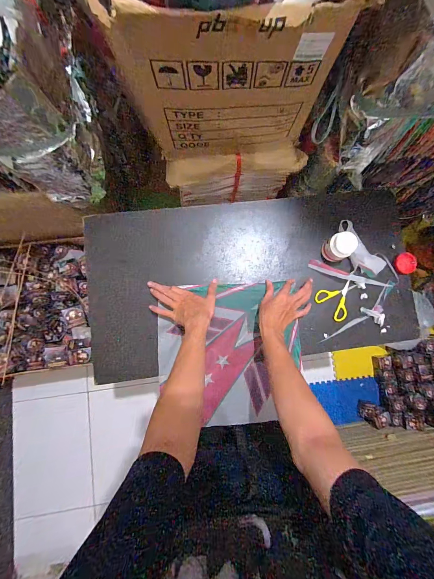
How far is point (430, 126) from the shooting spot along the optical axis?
59.8 cm

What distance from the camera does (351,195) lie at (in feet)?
2.40

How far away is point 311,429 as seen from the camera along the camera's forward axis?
38.8 cm

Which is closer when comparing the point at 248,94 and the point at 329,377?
the point at 248,94

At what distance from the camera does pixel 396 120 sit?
1.825 feet

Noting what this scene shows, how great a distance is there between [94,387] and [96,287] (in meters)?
0.87

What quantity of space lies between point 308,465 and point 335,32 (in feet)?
2.14

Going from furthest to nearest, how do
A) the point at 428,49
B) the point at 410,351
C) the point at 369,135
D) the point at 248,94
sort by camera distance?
1. the point at 410,351
2. the point at 369,135
3. the point at 248,94
4. the point at 428,49

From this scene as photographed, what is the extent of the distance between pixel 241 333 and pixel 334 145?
0.55m

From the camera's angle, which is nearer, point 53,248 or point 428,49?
point 428,49

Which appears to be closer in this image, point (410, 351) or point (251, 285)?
point (251, 285)

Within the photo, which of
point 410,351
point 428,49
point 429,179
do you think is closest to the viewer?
point 428,49

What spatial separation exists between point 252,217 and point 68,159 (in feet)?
1.38

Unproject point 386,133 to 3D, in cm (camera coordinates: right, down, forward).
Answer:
(40.2, -36.8, 59.7)

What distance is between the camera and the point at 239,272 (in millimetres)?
660

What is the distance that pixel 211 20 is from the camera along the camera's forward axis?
39.3cm

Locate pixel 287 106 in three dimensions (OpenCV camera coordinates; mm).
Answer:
(157, -404, 578)

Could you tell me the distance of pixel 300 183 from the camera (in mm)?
843

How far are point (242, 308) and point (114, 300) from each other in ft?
0.99

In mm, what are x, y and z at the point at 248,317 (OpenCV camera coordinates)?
(79, 65, 645)

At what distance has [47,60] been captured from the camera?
1.488 ft

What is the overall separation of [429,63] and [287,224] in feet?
1.23

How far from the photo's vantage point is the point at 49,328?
0.96 metres
